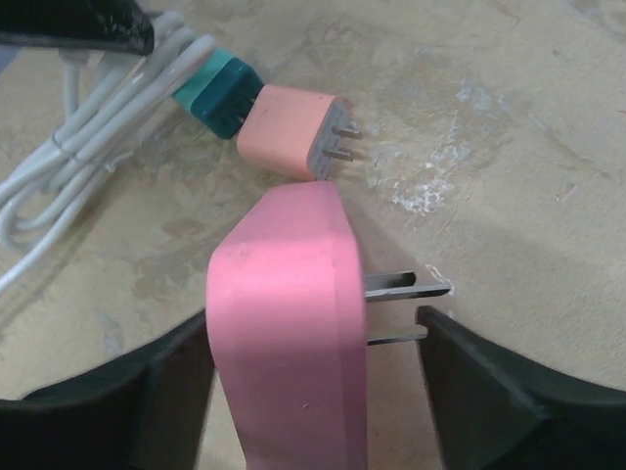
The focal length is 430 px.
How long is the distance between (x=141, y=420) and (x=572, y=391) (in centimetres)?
7.9

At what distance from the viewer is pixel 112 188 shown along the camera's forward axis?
0.275 m

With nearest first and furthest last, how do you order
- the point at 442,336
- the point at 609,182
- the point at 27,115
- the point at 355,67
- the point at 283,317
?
the point at 283,317
the point at 442,336
the point at 609,182
the point at 355,67
the point at 27,115

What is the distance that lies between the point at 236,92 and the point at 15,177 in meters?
0.134

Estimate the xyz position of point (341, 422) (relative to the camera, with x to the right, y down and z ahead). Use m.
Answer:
(0.007, 0.046, 0.103)

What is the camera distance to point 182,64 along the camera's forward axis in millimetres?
207

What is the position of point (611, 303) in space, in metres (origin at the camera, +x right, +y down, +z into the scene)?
(0.114, 0.026, 0.157)

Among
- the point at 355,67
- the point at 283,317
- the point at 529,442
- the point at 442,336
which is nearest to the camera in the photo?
the point at 529,442

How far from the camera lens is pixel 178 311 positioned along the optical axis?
0.225 meters

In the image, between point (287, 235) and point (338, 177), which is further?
point (338, 177)

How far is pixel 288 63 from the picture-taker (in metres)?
0.258

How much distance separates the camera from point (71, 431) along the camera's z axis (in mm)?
61

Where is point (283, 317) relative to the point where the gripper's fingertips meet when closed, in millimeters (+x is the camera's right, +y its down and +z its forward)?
(-9, -10, -56)

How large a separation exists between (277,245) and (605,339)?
0.134 m

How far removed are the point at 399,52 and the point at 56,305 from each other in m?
0.248

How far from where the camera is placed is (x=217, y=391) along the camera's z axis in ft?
0.659

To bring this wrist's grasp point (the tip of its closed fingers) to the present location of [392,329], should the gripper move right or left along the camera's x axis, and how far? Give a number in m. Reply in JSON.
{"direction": "right", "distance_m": 0.032}

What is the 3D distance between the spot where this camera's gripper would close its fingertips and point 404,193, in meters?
0.084

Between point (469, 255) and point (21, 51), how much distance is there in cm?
41.1

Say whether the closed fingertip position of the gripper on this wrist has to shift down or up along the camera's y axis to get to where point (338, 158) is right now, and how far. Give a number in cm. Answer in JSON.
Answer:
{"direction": "up", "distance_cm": 6.6}

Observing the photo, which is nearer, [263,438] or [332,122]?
[263,438]

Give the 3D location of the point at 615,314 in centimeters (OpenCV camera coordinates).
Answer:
(11.4, 3.0, 15.5)

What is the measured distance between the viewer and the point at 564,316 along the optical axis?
16.1cm

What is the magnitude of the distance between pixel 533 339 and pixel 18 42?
0.215m

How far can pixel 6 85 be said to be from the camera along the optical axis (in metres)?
0.364

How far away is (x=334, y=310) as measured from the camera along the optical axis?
0.300 ft

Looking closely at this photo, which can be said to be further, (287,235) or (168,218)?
(168,218)
